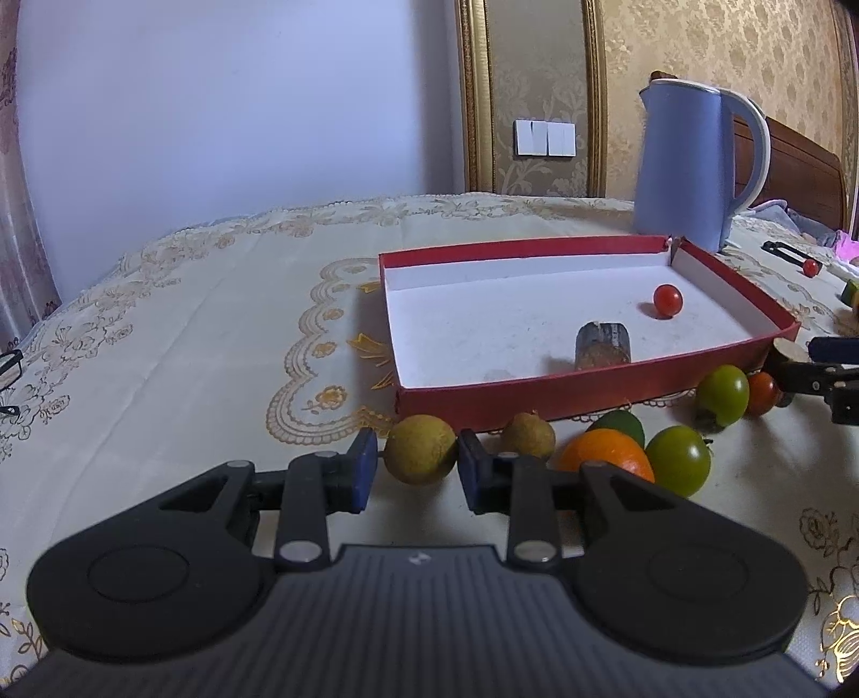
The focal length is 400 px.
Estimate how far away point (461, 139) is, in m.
0.88
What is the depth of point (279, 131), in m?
0.84
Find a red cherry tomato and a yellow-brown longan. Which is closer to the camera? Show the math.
Red cherry tomato: at (667, 299), depth ≈ 28.4 cm
Yellow-brown longan: at (422, 450), depth ≈ 14.0 cm
Compare the depths: 14.0 < 28.4
Closer: yellow-brown longan
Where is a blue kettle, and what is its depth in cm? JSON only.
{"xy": [688, 161], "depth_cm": 39.6}
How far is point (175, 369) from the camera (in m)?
0.27
